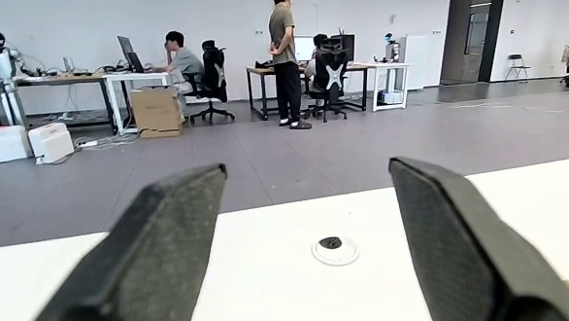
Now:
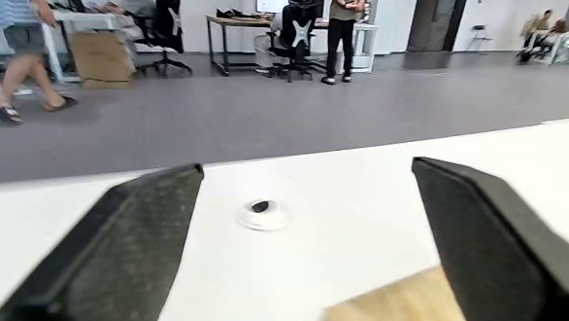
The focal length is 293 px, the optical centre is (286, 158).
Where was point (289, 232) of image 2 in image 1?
[362, 267]
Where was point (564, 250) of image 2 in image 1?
on the gripper
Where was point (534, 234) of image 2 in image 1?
on the gripper
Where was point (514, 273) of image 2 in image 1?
on the gripper
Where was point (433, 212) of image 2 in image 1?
on the gripper
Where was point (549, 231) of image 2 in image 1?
on the gripper
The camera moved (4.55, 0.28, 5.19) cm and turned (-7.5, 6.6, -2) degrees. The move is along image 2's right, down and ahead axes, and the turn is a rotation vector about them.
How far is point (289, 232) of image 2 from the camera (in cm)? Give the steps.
Match in image 1: (362, 267)
Lens distortion: small
Without the rotation = (362, 267) rotated by (7.5, -6.6, 2) degrees = (322, 225)
Shift in x = 322 - 289 = 33 px
Pixels from centre = 322 - 286 = 36 px
Depth = (focal length × move right - pixels from centre × move ahead) / shift = (293 × 4.55 - 36 × 5.19) / 33 = (1333.15 - 186.84) / 33 = 1146.31 / 33 = 34.7 cm
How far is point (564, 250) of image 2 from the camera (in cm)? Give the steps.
Match in image 1: it moves with the camera, so can't triangulate
Depth by eye ≈ 5.3 cm
